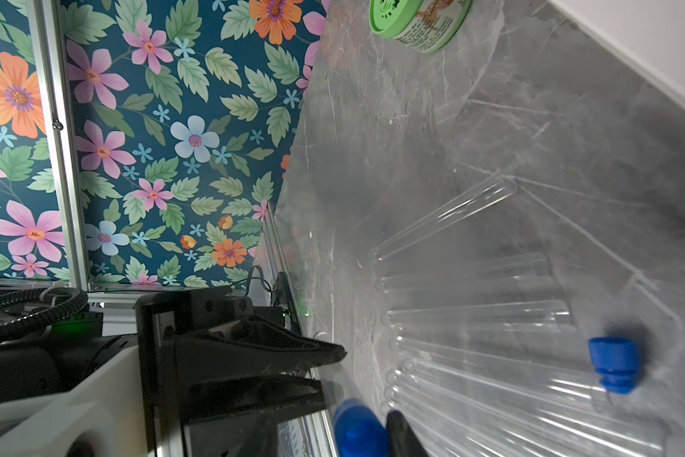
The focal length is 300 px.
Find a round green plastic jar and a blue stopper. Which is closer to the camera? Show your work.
Round green plastic jar: at (421, 23), depth ≈ 22.1 cm
Blue stopper: at (616, 362), depth ≈ 12.8 cm
Depths: 12.8 < 22.1
Closer: blue stopper
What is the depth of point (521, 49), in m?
0.186
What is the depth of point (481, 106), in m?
0.209
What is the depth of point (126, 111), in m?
0.550
